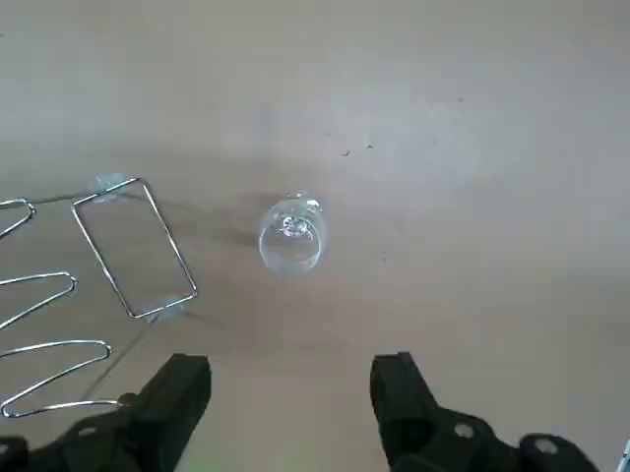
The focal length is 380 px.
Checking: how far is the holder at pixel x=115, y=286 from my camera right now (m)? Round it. around 0.59 m
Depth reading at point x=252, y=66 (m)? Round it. around 0.52 m
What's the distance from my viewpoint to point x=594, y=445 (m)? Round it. around 0.68 m
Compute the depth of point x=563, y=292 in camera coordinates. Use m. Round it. around 0.61 m
